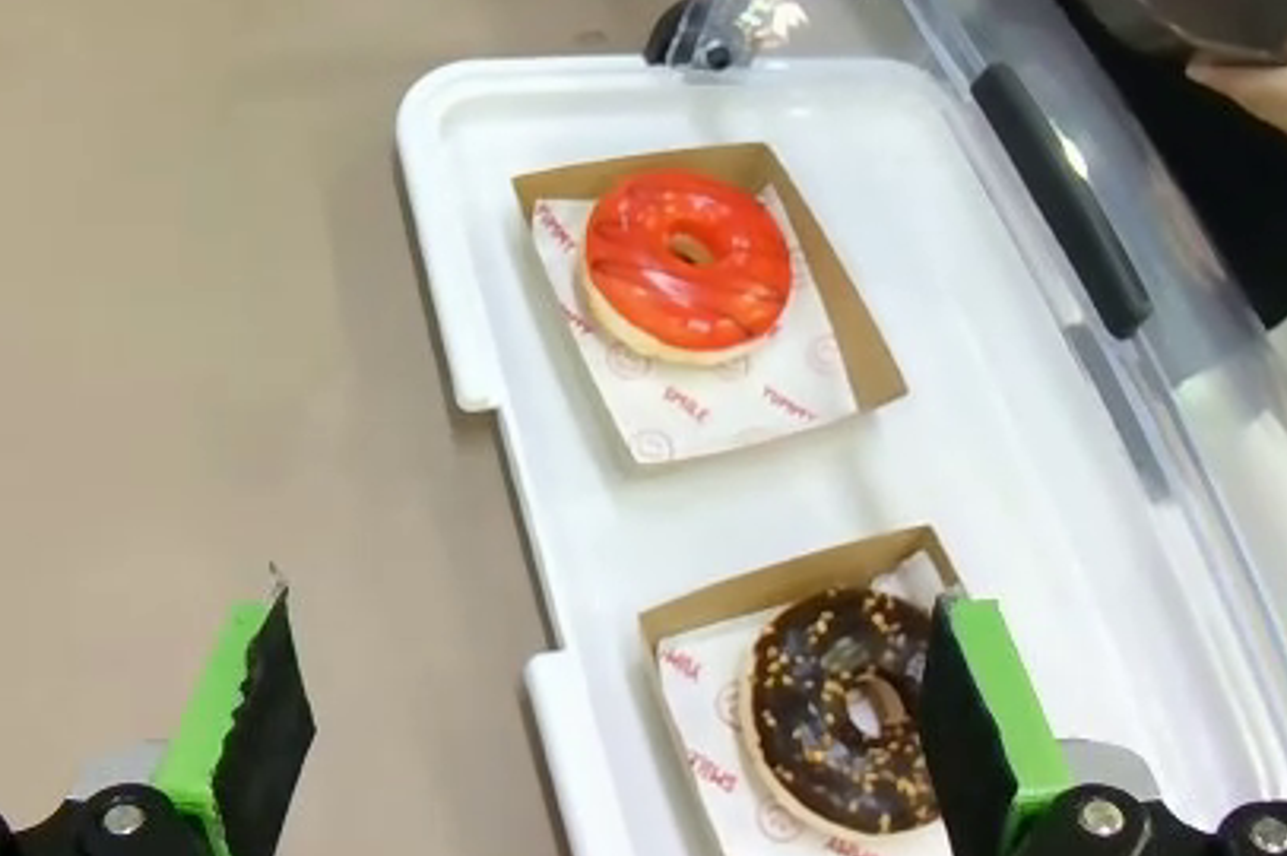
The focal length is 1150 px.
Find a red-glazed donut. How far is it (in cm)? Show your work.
Pixel: (683, 258)
Opposite edges: (583, 244), (791, 290)
Apparent size = sqrt((791 - 583)^2 + (290 - 244)^2) = 213 px
Actual size: about 8.9 cm
Distance = focal length * actual size / apparent size = 1150 * 8.9 / 213 = 48.1 cm
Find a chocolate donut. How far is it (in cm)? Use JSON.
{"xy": [844, 645], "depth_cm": 39.0}
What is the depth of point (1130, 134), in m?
0.355
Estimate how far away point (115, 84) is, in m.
0.511
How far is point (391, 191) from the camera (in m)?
0.508
